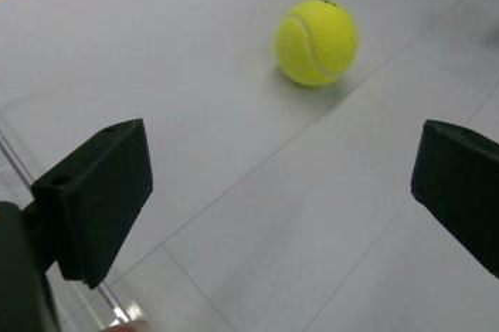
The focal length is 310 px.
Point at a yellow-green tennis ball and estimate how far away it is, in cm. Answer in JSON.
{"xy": [318, 33], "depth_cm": 22.1}
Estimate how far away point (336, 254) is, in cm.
19.2
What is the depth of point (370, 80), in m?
0.284
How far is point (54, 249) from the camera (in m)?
0.067
